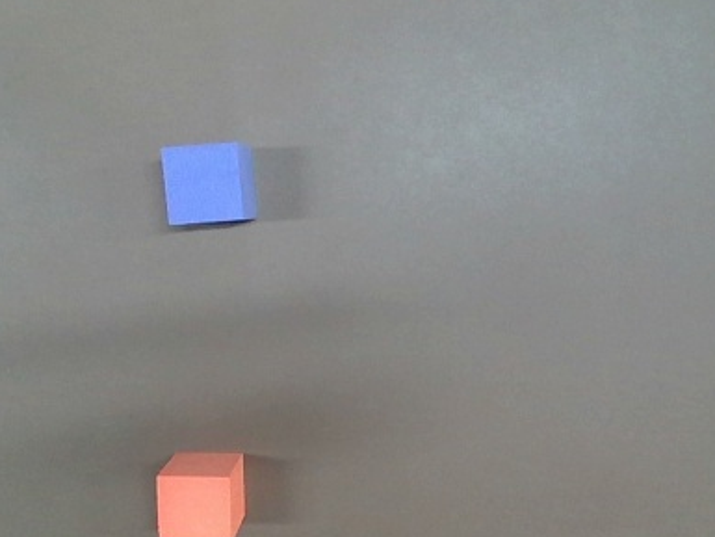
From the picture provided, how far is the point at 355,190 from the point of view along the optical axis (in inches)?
24.15

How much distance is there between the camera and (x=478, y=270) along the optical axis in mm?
616

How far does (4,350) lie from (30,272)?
77mm

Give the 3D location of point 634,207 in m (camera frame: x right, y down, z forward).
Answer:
(0.232, -0.051, 0.604)

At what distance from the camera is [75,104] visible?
24.27 inches

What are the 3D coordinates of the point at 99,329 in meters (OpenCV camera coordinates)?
(-0.230, 0.055, 0.637)

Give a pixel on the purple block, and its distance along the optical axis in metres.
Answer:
[208, 184], 0.557 metres

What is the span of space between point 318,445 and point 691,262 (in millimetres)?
359

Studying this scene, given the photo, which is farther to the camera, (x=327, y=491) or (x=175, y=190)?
(x=327, y=491)

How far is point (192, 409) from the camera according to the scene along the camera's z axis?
0.64m

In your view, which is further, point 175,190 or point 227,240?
point 227,240

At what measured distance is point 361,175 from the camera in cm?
61.2

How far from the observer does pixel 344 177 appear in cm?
61.3

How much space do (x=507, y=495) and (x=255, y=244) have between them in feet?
1.04

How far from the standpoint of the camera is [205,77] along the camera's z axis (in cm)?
60.9

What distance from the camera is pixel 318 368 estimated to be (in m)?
0.63

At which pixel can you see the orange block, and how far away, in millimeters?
(203, 500), 585 millimeters

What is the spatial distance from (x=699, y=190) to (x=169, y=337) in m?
0.47

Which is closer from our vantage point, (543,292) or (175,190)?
(175,190)
